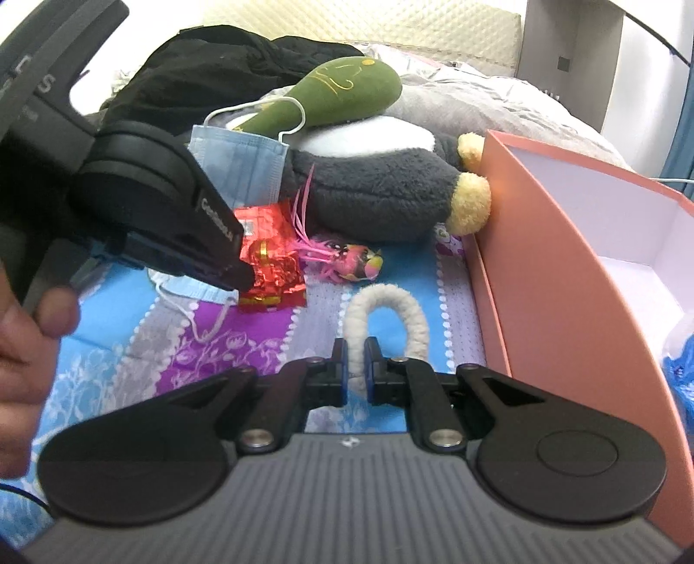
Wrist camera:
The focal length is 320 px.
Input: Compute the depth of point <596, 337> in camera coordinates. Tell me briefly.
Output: Depth: 9.3cm.
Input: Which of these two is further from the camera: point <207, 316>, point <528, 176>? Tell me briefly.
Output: Farther: point <207, 316>
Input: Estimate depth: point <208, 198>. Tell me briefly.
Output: I'd estimate 10.0cm.
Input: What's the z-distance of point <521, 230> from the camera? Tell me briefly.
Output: 17.6cm or so.
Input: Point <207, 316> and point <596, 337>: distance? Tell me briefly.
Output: 23.6cm or so.
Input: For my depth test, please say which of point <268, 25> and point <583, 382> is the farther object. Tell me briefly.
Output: That would be point <268, 25>.
